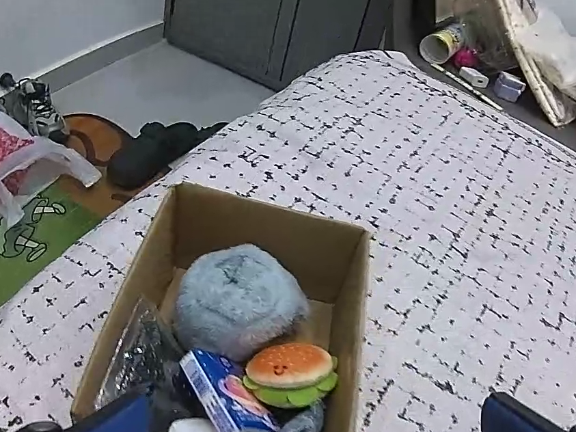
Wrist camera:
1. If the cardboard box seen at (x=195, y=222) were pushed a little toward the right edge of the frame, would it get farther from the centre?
no
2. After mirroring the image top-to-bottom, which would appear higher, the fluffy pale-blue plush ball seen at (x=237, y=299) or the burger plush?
the burger plush
